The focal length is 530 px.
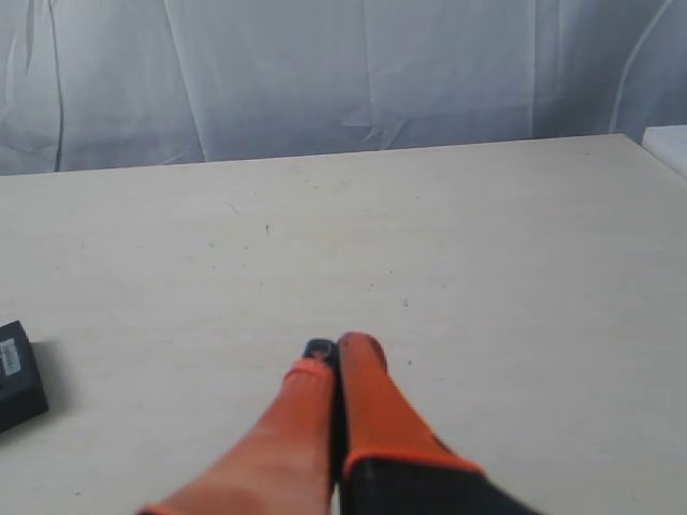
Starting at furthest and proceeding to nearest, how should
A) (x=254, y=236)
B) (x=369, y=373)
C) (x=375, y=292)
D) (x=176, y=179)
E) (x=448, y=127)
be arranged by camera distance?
(x=448, y=127)
(x=176, y=179)
(x=254, y=236)
(x=375, y=292)
(x=369, y=373)

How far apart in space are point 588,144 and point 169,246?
494mm

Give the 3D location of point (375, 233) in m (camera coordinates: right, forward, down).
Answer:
(0.032, 0.508, -0.003)

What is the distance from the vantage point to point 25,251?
517 millimetres

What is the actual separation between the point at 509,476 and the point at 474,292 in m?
0.16

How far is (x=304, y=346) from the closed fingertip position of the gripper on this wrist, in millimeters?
270

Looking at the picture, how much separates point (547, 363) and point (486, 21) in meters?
0.46

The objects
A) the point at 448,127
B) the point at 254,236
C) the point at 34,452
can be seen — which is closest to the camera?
the point at 34,452

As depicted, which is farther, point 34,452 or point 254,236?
point 254,236

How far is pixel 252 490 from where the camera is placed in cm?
6.3

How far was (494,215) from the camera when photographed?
52.2cm

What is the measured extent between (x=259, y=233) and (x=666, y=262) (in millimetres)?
360

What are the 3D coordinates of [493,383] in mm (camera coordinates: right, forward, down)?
(99, 348, 97)

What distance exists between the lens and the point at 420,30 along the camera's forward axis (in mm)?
662

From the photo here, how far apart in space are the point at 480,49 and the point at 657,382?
46.9 centimetres

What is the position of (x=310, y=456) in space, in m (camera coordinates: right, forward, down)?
(-0.004, 0.071, 0.030)

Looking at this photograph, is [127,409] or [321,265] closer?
[127,409]

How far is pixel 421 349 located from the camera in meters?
0.38

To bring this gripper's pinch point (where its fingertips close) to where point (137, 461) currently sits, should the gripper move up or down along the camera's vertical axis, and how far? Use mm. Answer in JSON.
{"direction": "down", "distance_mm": 99}

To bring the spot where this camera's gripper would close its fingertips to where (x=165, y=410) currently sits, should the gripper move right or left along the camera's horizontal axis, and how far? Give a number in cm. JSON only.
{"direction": "left", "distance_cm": 11.1}

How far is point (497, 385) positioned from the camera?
13.61 inches

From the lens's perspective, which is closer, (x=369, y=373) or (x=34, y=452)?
(x=369, y=373)

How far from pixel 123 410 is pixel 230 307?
4.44 inches

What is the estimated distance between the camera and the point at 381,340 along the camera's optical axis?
1.265ft

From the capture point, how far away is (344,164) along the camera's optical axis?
25.06 inches

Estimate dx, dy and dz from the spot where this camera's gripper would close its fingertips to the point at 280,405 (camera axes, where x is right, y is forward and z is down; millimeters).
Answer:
(-9, -35, -5)

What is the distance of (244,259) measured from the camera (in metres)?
0.48
